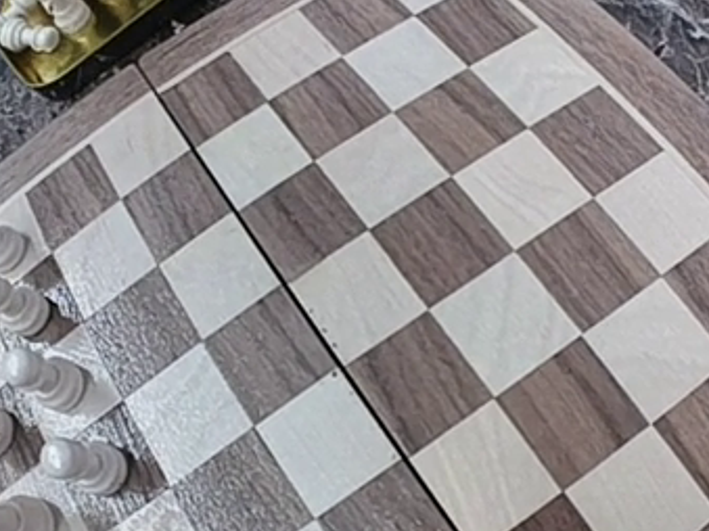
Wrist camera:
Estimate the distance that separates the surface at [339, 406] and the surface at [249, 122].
10.0 cm
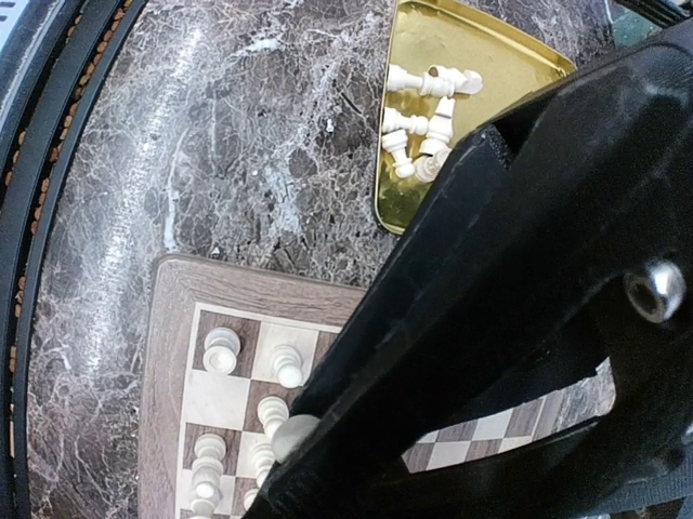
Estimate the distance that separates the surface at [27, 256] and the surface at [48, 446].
12.1 cm
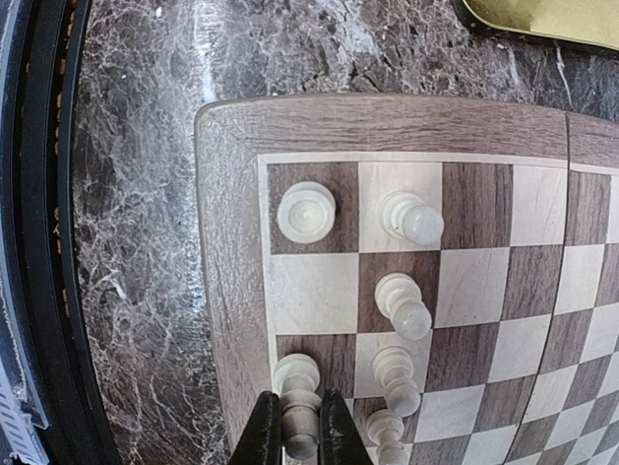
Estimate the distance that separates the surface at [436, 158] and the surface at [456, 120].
1.6 cm
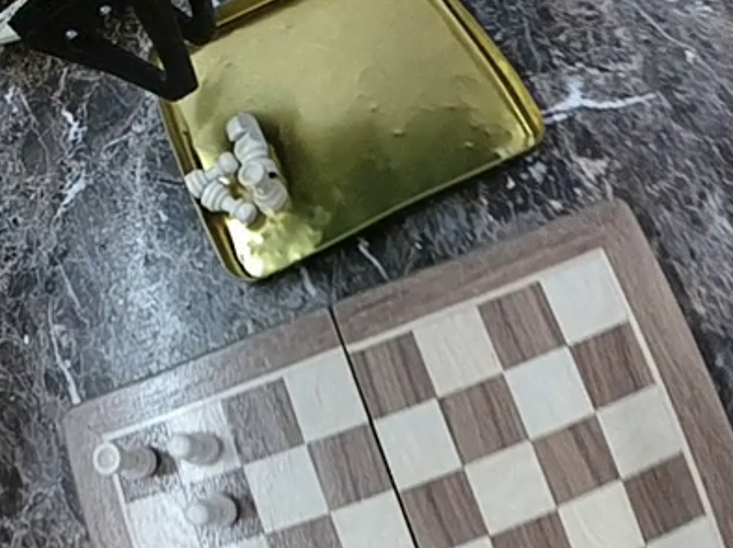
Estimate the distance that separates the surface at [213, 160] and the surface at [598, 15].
23.6 cm
